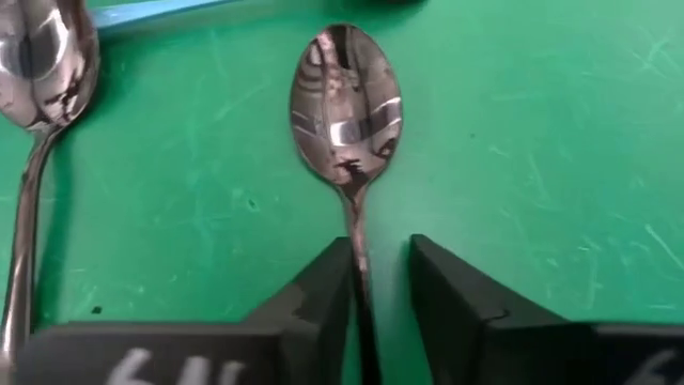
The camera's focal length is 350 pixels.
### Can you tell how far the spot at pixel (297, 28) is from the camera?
Approx. 12.0 cm

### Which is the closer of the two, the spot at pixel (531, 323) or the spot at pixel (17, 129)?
The spot at pixel (531, 323)

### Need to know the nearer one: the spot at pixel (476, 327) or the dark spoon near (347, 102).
The spot at pixel (476, 327)

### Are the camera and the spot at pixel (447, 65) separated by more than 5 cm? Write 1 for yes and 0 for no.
1

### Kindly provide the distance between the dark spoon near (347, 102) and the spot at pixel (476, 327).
Approx. 6.3 cm

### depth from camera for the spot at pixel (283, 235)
Approx. 9.7 cm

